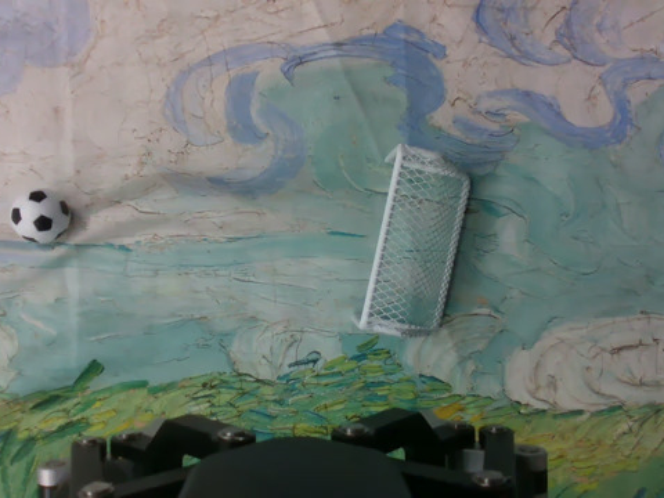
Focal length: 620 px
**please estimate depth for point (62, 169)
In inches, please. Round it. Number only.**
16

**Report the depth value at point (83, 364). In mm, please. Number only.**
407

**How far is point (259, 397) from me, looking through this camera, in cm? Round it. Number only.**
41

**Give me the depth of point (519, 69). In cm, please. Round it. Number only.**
42

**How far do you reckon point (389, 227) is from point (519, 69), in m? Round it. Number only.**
0.16

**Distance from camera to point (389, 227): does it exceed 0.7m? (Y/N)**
N

